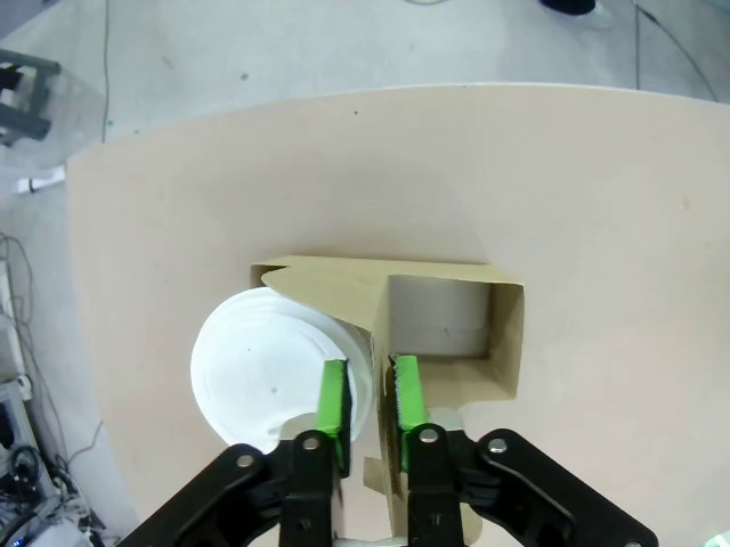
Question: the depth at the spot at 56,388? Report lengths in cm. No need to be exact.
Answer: Depth: 135cm.

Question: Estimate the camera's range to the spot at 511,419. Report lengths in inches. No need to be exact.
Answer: It's about 14in away.

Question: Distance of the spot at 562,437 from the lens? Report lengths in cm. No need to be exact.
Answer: About 36cm.

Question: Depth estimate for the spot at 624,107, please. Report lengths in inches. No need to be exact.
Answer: Approximately 12in.

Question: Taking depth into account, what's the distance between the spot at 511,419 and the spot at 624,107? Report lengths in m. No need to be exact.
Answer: It comes to 0.32m.

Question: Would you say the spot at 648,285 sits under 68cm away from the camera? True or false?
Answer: true

